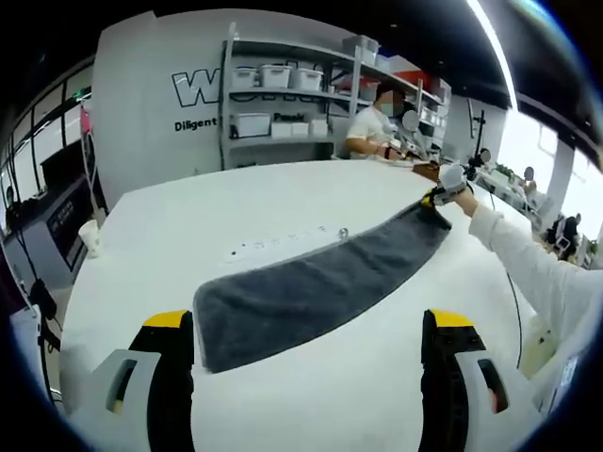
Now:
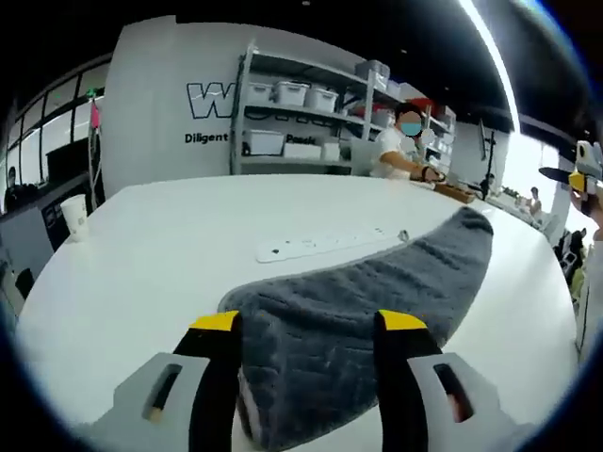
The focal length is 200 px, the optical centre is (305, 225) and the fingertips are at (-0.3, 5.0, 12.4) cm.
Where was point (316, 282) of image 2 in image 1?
[251, 278]
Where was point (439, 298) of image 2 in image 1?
[340, 295]
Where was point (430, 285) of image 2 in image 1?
[338, 284]
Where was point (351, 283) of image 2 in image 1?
[274, 279]
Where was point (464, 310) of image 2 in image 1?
[361, 308]
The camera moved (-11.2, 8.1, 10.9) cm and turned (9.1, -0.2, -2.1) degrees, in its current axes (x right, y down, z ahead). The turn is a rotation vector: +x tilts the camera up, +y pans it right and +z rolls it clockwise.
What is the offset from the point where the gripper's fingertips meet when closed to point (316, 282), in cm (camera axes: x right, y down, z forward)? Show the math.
In image 1: (251, 278)
Lens distortion: too large to triangulate
Estimated depth ≈ 21.2 cm
Right of the camera = (x - centre x) · depth / focal length = (316 - 305) · 21.2 / 200 = 1.2 cm
Down from the camera = (y - centre y) · depth / focal length = (282 - 225) · 21.2 / 200 = 6.0 cm
Offset = (right, down, depth) - fingertips = (1.2, 6.0, 21.2) - (-0.3, 5.0, 12.4) = (1.5, 1.0, 8.8) cm
Between the fingers? no
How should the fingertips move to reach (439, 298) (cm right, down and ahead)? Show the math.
In image 1: (340, 295)
Lens distortion: too large to triangulate
Estimated depth ≈ 19.5 cm
Right of the camera ≈ 16.6 cm
Down from the camera ≈ 9.1 cm
Offset = (right, down, depth) - fingertips = (16.6, 9.1, 19.5) - (-0.3, 5.0, 12.4) = (16.9, 4.1, 7.1) cm
Between the fingers? no
